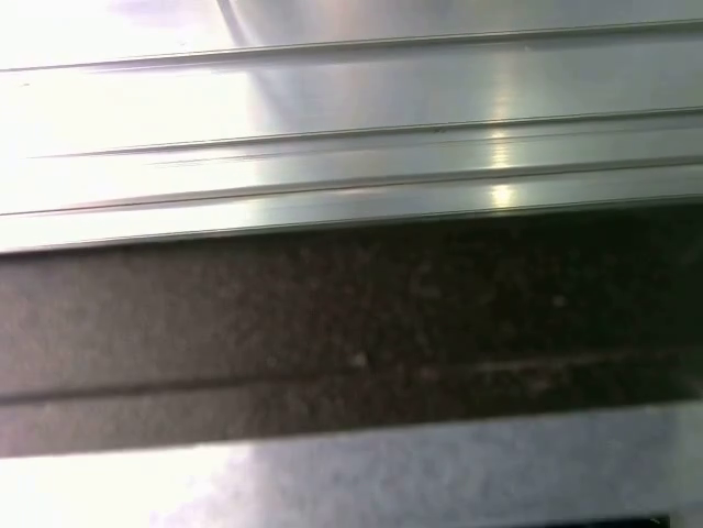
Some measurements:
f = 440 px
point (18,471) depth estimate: 18 cm
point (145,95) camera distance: 20 cm
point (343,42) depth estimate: 20 cm
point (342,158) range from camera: 20 cm
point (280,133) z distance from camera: 20 cm
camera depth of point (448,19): 20 cm
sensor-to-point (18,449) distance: 18 cm
